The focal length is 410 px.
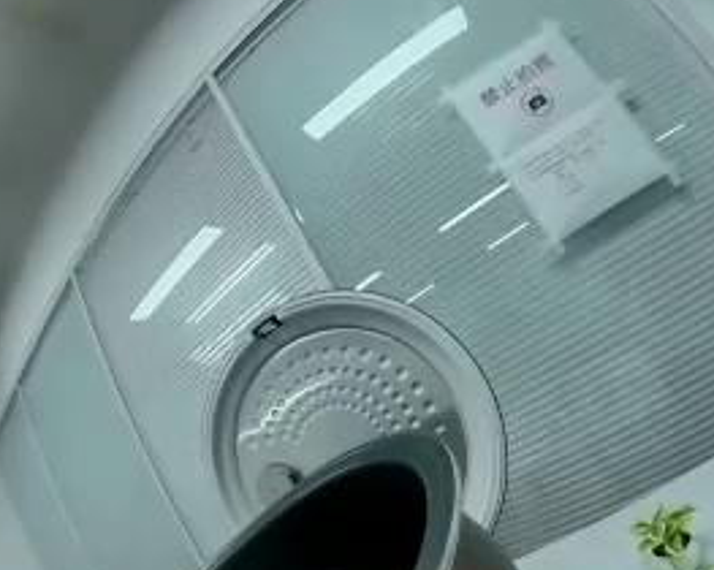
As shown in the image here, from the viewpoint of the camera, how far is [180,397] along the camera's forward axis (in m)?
1.408

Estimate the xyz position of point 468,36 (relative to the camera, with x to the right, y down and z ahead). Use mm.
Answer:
(272, -653, 1012)

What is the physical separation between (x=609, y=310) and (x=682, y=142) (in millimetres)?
425

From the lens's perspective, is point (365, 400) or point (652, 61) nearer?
point (365, 400)

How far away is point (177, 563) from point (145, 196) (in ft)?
5.001

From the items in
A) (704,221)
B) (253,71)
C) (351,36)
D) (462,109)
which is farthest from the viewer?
(253,71)

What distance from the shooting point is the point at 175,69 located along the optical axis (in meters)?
1.518

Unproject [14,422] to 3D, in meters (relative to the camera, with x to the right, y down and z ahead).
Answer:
(-2.329, 0.782, 2.239)

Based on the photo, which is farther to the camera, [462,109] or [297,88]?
[297,88]

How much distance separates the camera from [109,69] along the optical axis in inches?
67.66

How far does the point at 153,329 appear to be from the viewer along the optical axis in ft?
4.888

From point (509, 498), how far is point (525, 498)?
0.041m

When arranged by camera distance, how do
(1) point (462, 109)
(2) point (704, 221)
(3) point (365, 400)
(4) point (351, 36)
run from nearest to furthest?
(3) point (365, 400)
(2) point (704, 221)
(1) point (462, 109)
(4) point (351, 36)

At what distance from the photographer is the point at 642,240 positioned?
0.807 metres

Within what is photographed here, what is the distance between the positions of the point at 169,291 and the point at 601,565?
1.497 meters

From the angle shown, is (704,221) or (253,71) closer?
(704,221)

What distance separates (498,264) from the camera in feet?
3.097

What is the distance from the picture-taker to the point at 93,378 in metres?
1.703

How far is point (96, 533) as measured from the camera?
5.779ft

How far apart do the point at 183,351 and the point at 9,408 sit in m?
2.041

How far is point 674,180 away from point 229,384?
0.972 metres

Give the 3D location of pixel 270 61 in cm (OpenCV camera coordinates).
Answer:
(-28.0, -72.9, 130.5)

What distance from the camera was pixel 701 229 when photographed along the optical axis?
750mm
